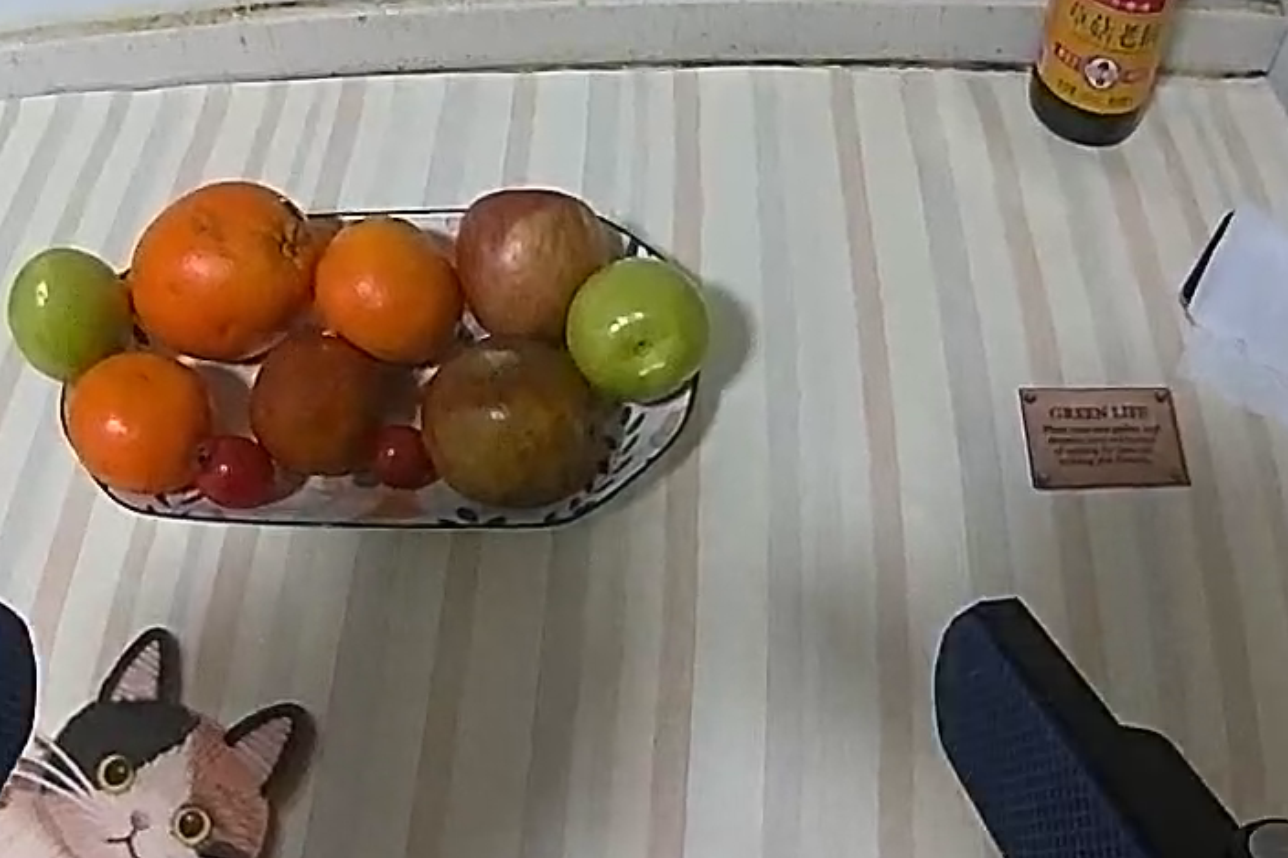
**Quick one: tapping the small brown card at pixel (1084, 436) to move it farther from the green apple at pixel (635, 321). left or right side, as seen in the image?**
Left

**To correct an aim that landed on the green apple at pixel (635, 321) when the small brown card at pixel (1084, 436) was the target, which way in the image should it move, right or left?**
Right

